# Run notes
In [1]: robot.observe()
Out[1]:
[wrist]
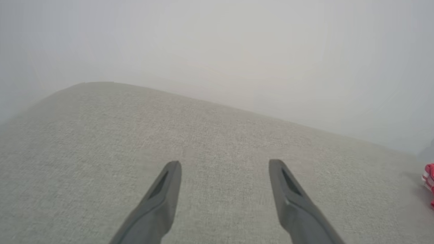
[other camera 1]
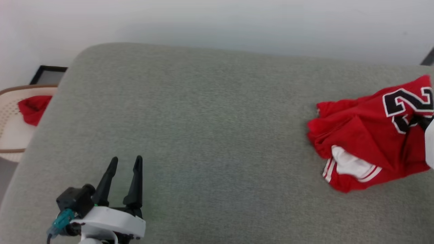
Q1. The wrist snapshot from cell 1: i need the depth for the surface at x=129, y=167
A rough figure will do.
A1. 0.24 metres.

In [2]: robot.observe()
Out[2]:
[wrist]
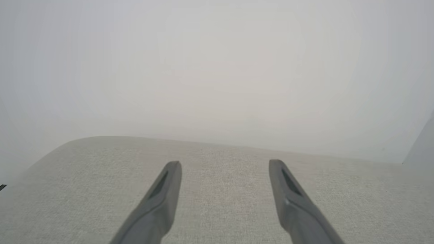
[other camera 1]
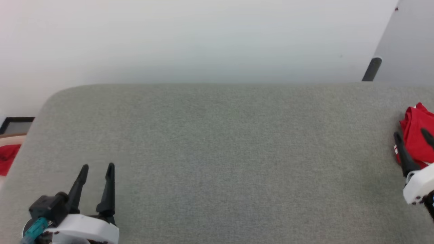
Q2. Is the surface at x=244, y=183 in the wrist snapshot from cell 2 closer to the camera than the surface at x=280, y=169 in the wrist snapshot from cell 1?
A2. No.

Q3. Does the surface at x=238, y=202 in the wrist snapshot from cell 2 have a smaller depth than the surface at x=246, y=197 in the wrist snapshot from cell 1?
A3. No.

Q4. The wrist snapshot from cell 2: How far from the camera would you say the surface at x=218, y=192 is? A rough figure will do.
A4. 0.30 metres.

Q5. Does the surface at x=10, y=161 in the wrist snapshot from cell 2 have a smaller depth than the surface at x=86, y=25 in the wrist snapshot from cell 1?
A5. No.

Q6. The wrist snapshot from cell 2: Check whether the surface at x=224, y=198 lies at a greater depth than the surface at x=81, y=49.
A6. No.

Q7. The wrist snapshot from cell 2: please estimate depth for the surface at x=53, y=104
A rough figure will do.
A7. 0.61 metres.

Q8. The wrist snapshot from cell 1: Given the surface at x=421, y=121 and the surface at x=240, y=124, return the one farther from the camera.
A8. The surface at x=421, y=121.

